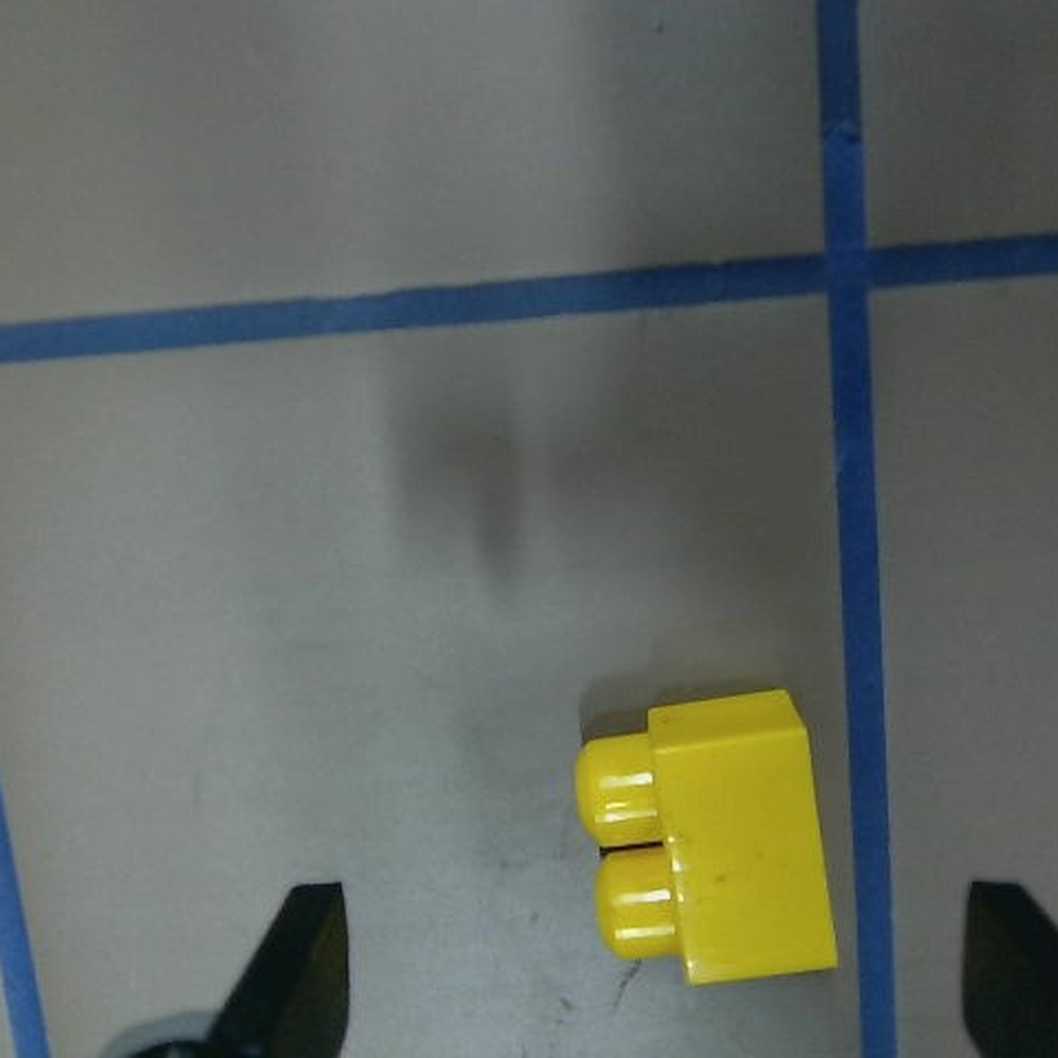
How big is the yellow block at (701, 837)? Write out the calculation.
Physical size ≈ 6.7 cm
Edge pixels: (684, 705), (721, 980)
Size in pixels = √((721 − 684)² + (980 − 705)²) = 277 px
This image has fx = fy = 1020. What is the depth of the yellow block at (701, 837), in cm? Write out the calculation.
Depth = focal length × physical size ÷ size in pixels = 1020 × 6.7 ÷ 277 = 24.7 cm
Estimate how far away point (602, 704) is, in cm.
27.0
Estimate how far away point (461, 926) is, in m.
0.281
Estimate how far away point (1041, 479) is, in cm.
25.8
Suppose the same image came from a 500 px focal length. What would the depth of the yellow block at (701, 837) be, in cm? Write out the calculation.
Depth = focal length × physical size ÷ size in pixels = 500 × 6.7 ÷ 277 = 12.1 cm
